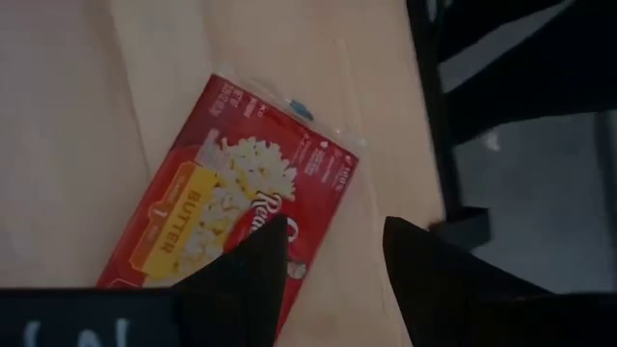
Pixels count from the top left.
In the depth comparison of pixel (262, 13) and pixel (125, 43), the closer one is pixel (125, 43).
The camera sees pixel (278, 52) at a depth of 7.7 in.
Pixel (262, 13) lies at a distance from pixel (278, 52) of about 1.0 in.
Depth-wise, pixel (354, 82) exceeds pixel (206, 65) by 1.3 in.
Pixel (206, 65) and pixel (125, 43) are 1.7 in apart.
